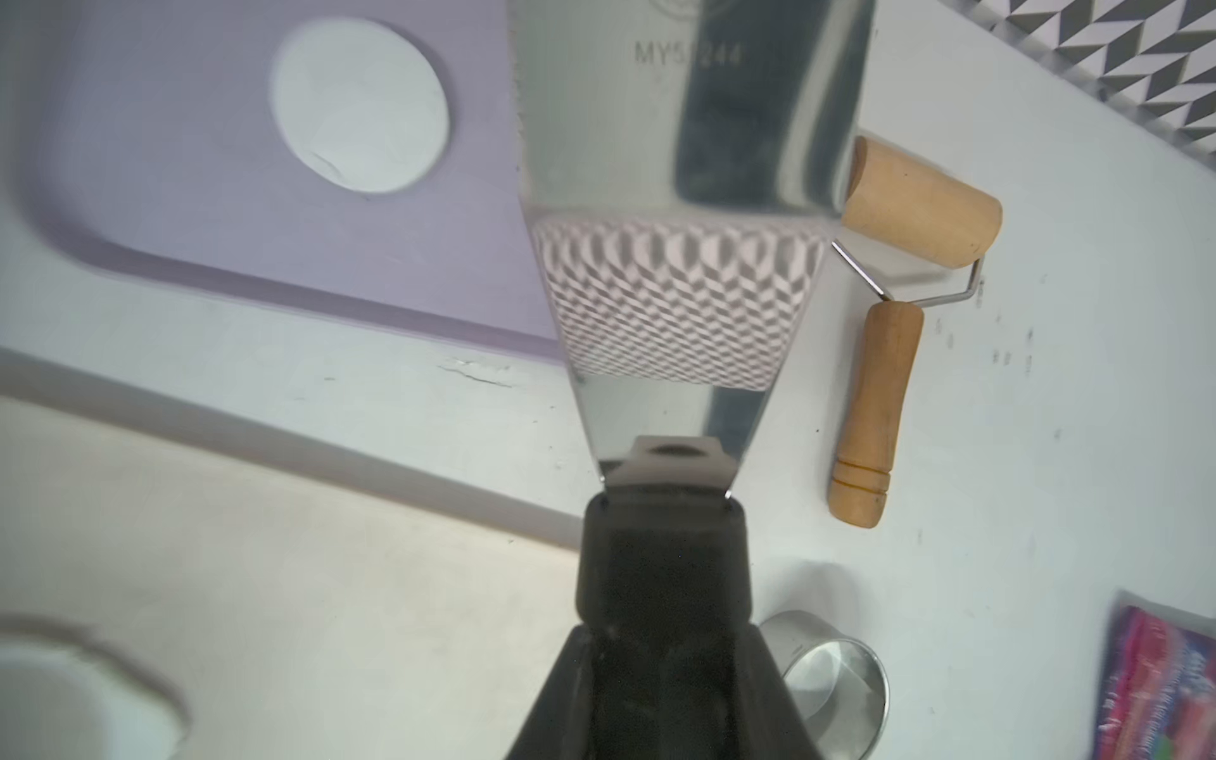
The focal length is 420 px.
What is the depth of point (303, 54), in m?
0.180
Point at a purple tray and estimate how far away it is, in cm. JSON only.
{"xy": [196, 196], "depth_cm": 16.6}
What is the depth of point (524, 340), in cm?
20.2
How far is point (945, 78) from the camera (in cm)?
29.1
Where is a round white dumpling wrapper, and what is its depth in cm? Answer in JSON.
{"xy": [360, 105], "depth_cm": 18.5}
